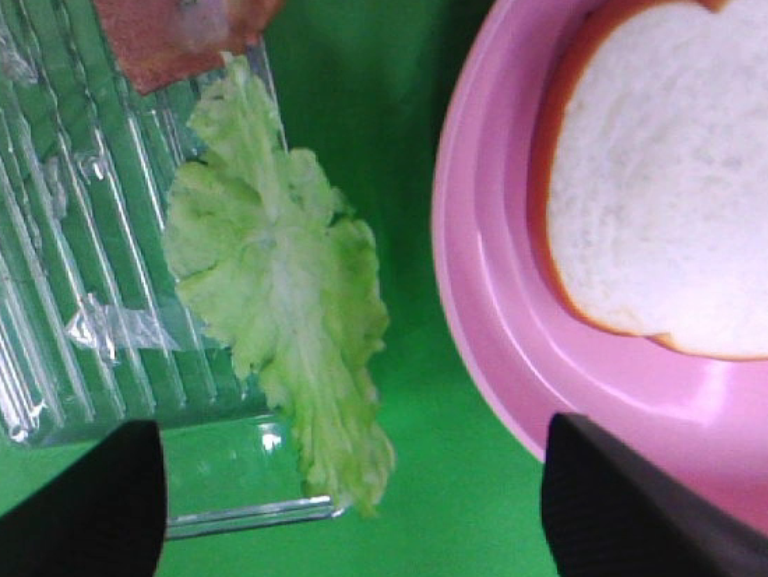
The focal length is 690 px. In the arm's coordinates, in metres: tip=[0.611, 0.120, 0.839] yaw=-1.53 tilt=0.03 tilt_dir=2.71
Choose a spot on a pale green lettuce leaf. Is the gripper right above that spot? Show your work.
Pale green lettuce leaf: pixel (228, 239)
Spot straight below the gripper: (349, 400)
Gap right in the picture ≈ -0.036 m
Gap up in the picture ≈ 0.009 m
Picture right, in the arm's axes = (cos(yaw), sin(yaw)) = (cos(-1.53), sin(-1.53)) = (0.041, -0.999)
Picture up, in the arm's axes = (-sin(yaw), cos(yaw)) = (0.999, 0.041)
Move = gap right × picture right + gap up × picture up = -0.036 × (0.041, -0.999) + 0.009 × (0.999, 0.041) = (0.008, 0.036) m
Target = tip + move = (0.611, 0.120) + (0.008, 0.036) = (0.619, 0.156) m
Distance to move = √(0.008² + 0.036²) = 0.037 m
Lined up (within 0.02 m)? 0.037 ≥ 0.02, so no
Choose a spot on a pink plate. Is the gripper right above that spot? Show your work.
Pink plate: pixel (718, 421)
Spot straight below the gripper: (349, 400)
Gap right in the picture ≈ 0.120 m
Gap up in the picture ≈ -0.048 m
Picture right, in the arm's axes = (cos(yaw), sin(yaw)) = (cos(-1.53), sin(-1.53)) = (0.041, -0.999)
Picture up, in the arm's axes = (-sin(yaw), cos(yaw)) = (0.999, 0.041)
Move = gap right × picture right + gap up × picture up = 0.120 × (0.041, -0.999) + (-0.048) × (0.999, 0.041) = (-0.043, -0.122) m
Target = tip + move = (0.611, 0.120) + (-0.043, -0.122) = (0.568, -0.002) m
Distance to move = √((-0.043)² + (-0.122)²) = 0.129 m
Lined up (within 0.02 m)? 0.129 ≥ 0.02, so no
